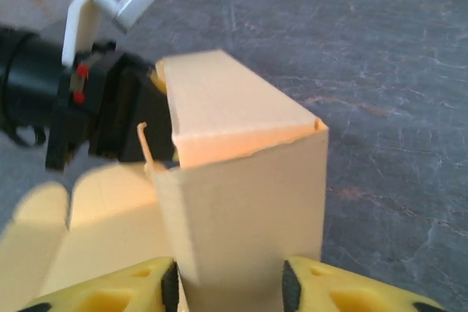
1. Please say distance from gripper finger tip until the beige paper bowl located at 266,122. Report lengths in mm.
I can't spot any beige paper bowl.
2. How far left or right, up or down, and forward or back must the fingertips move to reach the box located at 242,174, in mm?
3 mm to the right, then 35 mm up, then 3 mm back
